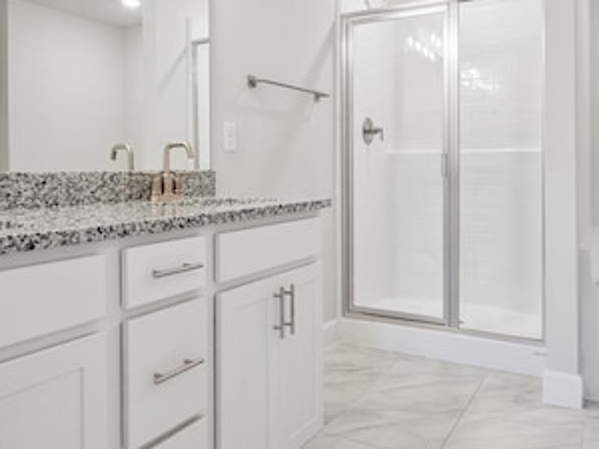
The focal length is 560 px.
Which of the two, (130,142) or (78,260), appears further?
(130,142)

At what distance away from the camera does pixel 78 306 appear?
1.06 m

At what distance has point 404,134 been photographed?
3.16 m

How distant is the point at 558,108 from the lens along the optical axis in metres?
2.28

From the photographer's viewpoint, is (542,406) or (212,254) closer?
(212,254)

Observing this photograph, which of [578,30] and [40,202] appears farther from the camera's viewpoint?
[578,30]

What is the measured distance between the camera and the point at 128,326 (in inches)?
46.2

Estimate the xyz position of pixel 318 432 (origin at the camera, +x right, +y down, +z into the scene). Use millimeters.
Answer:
(68, 697, 1996)

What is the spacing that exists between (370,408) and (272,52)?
161cm

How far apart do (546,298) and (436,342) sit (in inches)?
27.1

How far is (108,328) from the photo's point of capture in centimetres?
114

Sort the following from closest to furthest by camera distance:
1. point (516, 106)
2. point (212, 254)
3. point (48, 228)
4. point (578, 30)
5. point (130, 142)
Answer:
point (48, 228) < point (212, 254) < point (130, 142) < point (578, 30) < point (516, 106)

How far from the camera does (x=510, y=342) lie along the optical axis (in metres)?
2.78

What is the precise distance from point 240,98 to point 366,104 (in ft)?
3.38

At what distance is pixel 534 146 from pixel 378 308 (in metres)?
1.21

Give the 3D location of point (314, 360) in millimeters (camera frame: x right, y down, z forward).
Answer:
(50, 422, 1836)

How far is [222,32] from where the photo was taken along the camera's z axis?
221 cm

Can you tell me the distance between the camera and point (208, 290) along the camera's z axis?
140cm

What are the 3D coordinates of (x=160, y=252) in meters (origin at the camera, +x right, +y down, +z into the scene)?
(-0.30, 0.05, 1.23)

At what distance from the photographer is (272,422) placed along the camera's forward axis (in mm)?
1643

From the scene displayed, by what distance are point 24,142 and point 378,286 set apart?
7.10 ft

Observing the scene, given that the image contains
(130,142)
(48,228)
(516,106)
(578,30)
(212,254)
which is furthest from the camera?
(516,106)

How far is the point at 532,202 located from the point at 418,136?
702 mm
